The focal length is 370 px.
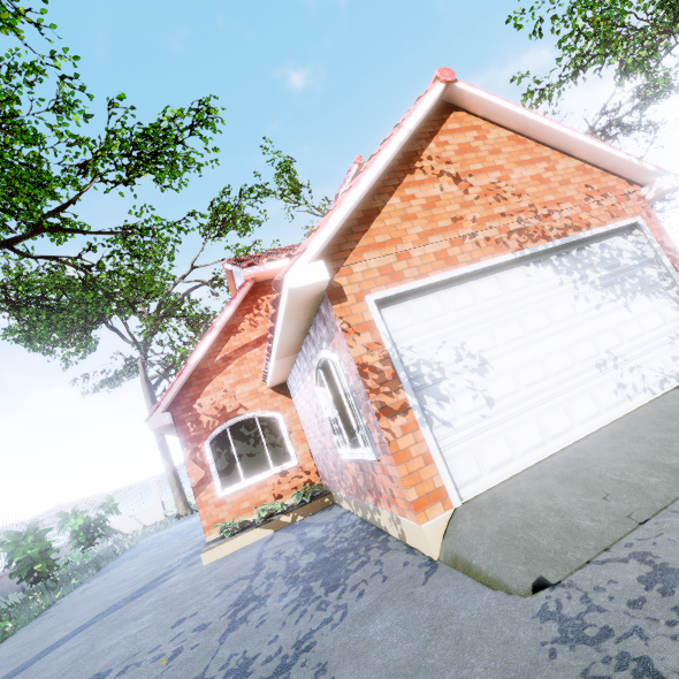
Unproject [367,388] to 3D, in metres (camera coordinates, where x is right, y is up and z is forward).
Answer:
(0.32, -0.54, 4.16)

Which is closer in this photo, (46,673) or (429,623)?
(429,623)

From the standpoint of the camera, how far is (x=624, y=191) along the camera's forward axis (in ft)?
20.2

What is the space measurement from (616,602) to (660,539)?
77cm

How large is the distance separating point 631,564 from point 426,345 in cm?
268

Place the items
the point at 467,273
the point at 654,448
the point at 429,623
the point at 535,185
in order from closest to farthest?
the point at 429,623 → the point at 654,448 → the point at 467,273 → the point at 535,185

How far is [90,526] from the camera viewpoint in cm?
1634

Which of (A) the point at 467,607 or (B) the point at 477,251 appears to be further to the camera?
(B) the point at 477,251

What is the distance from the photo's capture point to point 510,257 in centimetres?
514

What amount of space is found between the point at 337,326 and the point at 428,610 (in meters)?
2.81

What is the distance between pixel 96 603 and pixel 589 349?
10848 millimetres

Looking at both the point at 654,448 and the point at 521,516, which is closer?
the point at 521,516

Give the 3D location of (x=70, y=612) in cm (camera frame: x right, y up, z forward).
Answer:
(-588, -597, 833)

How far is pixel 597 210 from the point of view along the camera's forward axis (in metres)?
5.87

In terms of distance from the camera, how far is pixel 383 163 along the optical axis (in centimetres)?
479

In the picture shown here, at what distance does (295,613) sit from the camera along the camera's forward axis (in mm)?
3907

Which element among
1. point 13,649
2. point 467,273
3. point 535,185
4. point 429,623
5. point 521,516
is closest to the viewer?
point 429,623

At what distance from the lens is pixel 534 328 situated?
16.5 ft

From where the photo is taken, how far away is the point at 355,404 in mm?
4606

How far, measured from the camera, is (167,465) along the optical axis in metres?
20.5

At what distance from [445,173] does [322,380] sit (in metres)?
3.85

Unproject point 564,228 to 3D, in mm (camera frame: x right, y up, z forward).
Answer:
(3467, 1719, 5579)

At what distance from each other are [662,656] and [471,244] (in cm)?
436
